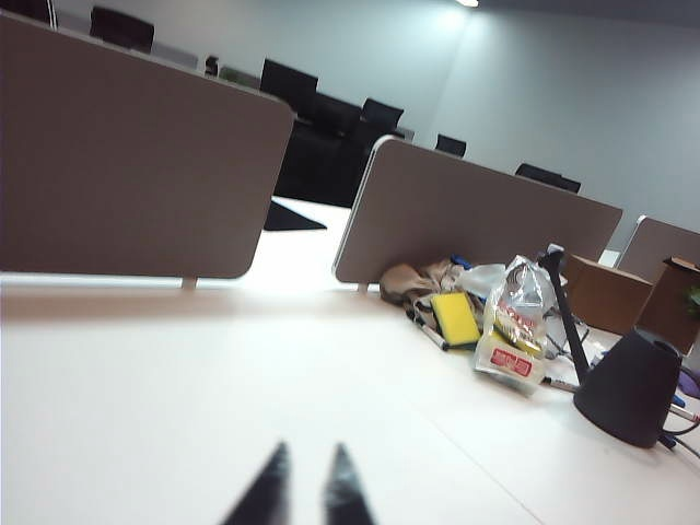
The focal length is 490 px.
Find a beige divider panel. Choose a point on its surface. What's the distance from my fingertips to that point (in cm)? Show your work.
Where the fingertips would meet: pixel (310, 462), depth ~ 9.5 cm
Beige divider panel: pixel (132, 164), depth ~ 69.0 cm
Ahead = object depth - fingertip depth = 69.0 - 9.5 = 59.5 cm
Right of the fingertips ~ -30.4 cm
Down from the fingertips ~ -17.5 cm
Distance = sqrt(ahead**2 + right**2 + down**2) = sqrt(59.5**2 + (-30.4)**2 + (-17.5)**2) = 69.1 cm
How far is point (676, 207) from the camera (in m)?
3.246
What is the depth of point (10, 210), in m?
0.628
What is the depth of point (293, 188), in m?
3.010
